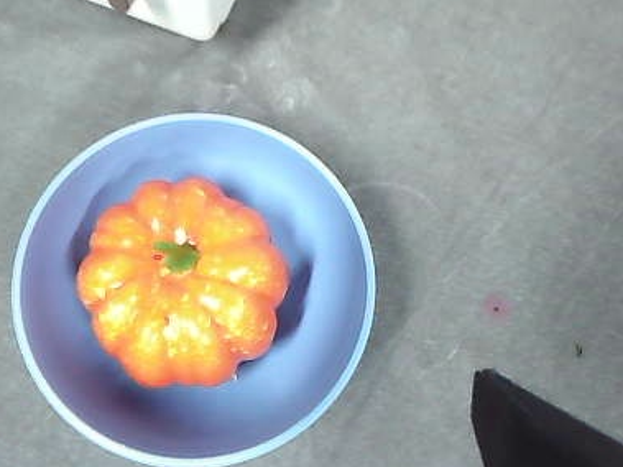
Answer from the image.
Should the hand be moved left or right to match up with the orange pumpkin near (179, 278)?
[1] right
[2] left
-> [2]
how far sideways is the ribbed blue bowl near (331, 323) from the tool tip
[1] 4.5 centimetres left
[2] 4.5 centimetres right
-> [2]
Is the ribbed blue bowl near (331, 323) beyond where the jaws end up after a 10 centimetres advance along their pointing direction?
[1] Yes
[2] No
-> [1]
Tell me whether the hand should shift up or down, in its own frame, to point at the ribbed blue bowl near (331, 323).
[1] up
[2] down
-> [2]
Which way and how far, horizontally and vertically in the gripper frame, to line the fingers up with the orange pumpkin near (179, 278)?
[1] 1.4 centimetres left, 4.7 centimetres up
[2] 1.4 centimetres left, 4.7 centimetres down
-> [2]
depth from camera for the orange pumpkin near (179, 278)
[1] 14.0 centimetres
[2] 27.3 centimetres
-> [2]
